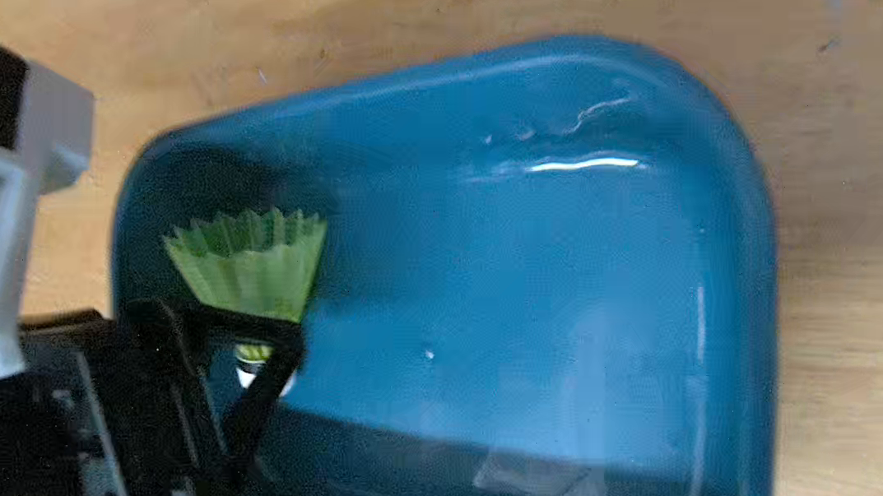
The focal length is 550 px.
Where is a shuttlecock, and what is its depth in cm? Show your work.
Position in the image: (247, 260)
Endpoints: (163, 245), (316, 269)
Span in pixels = sqrt((316 - 163)^2 + (269 - 245)^2) = 155 px
Physical span ≈ 6.5 cm
Distance from the camera = focal length * physical span / span in pixels = 550 * 6.5 / 155 = 23.1 cm
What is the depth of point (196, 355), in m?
0.17
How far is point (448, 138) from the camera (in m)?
0.19
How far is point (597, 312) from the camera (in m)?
0.19
